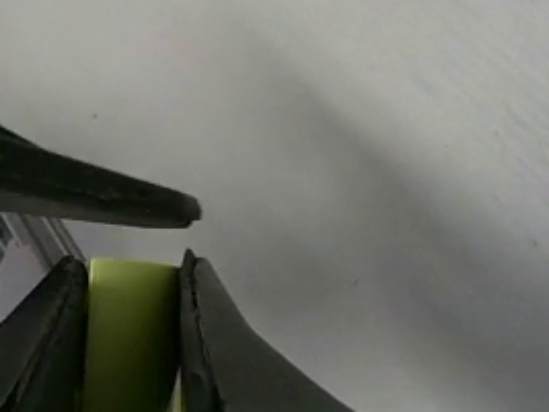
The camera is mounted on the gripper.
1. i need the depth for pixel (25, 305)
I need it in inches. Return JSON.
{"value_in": 4.5}
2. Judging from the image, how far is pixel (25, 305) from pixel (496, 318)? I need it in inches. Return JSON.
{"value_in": 7.4}
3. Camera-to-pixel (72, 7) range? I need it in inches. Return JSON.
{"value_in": 15.9}
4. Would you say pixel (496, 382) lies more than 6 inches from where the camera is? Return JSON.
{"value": true}
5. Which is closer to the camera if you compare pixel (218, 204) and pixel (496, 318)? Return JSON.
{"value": "pixel (496, 318)"}
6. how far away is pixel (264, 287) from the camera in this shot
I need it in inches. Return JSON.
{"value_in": 13.4}
